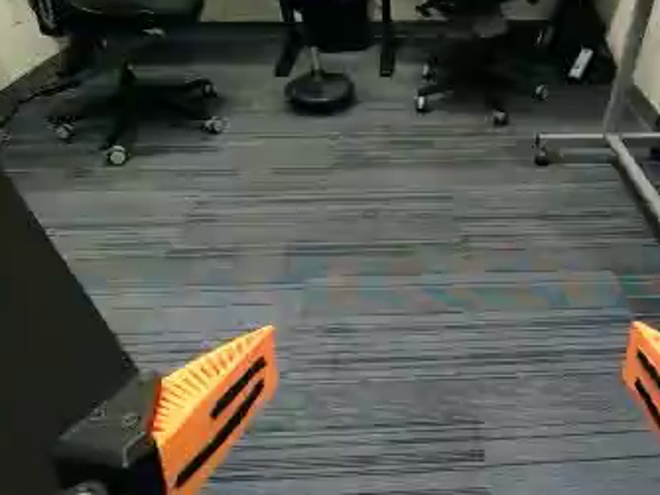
The real-world distance between the spot at pixel column 548, row 10 and the spot at pixel column 247, row 468 is approximately 2.78 metres.
Ranking the spot at pixel column 257, row 326 and the spot at pixel column 247, row 468 by depth, the farther comes out as the spot at pixel column 257, row 326.
Of the pair the spot at pixel column 548, row 10 and the spot at pixel column 505, row 488, the one farther out is the spot at pixel column 548, row 10.
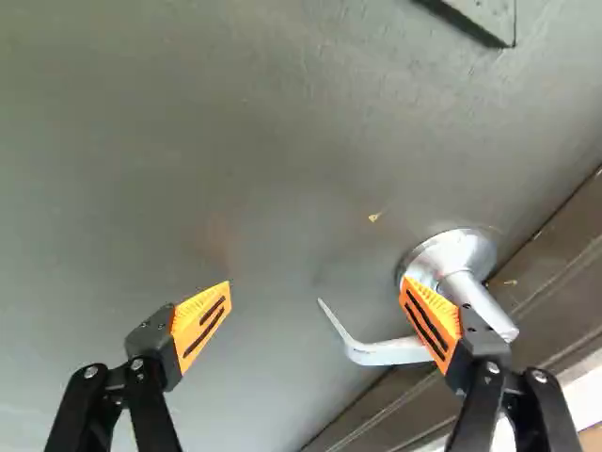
The real-world distance between the spot at pixel column 407, row 82 and the spot at pixel column 247, row 267 is approximately 0.16 metres.
Ranking the spot at pixel column 452, row 352 and the spot at pixel column 206, row 361 by depth, the farther comes out as the spot at pixel column 206, row 361.
Of the pair the spot at pixel column 380, row 418 and the spot at pixel column 100, row 139, the one farther out is the spot at pixel column 380, row 418.
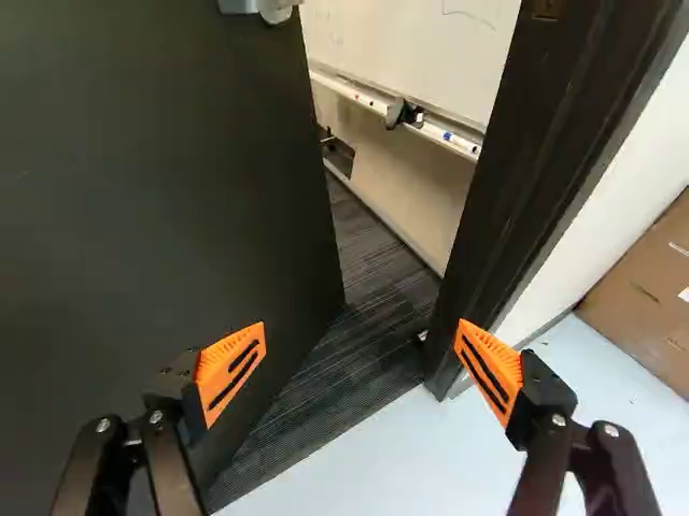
The real-world distance between the spot at pixel column 357, row 73 and the spot at pixel column 332, row 119 is approximately 1.12 metres.
Ranking the spot at pixel column 430, row 182 and the spot at pixel column 332, row 119 by depth, the farther comes out as the spot at pixel column 332, row 119.
Of the pair the spot at pixel column 507, row 141 and the spot at pixel column 129, row 344, the one farther out is the spot at pixel column 129, row 344.
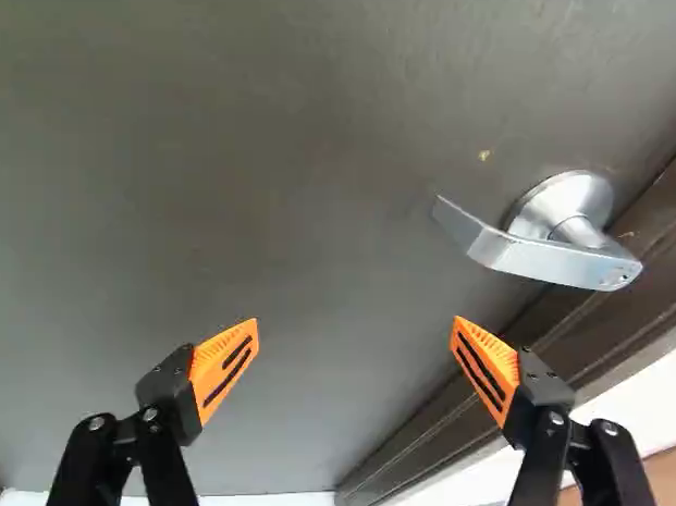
The real-world distance between the spot at pixel column 402, row 271 and the spot at pixel column 376, row 441 is approximately 0.42 metres.
Ranking the spot at pixel column 69, row 61 and the spot at pixel column 303, row 310 by depth, the farther comes out as the spot at pixel column 303, row 310.
Of the pair the spot at pixel column 414, row 464 and the spot at pixel column 402, row 271, the one farther out is the spot at pixel column 414, row 464.
